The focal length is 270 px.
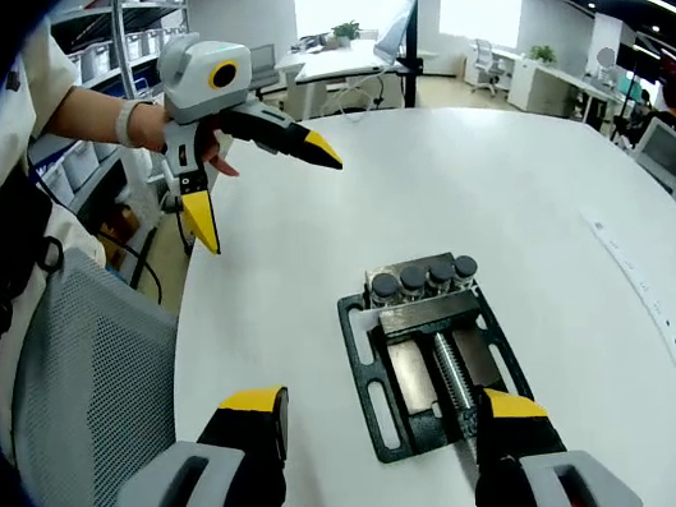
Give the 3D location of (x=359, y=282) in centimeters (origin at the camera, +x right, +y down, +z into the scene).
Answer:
(2.1, 2.9, 26.4)

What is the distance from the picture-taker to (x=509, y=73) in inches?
103.10

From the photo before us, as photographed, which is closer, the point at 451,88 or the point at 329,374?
the point at 329,374

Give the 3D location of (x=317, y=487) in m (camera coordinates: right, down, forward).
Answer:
(-0.023, 0.170, 0.144)

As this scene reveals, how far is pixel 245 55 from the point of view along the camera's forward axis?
7.16 inches

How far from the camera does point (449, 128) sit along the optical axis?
0.49m

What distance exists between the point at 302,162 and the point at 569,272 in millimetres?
429

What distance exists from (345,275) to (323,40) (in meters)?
2.92

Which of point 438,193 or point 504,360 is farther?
point 438,193

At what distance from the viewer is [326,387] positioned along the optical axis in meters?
0.20

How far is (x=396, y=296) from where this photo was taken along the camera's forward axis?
19.7 centimetres

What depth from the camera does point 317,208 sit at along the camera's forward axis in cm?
34.9

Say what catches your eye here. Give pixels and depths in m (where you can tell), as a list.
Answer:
- vise [428,360]: 0.179 m
- vials [437,275]: 0.190 m
- mesh chair [81,397]

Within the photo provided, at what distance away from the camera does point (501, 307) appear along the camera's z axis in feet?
0.72

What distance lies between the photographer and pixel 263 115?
0.24 meters

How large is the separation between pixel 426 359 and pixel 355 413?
69 mm

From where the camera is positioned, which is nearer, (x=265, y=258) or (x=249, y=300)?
(x=249, y=300)

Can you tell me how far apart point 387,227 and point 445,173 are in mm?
154
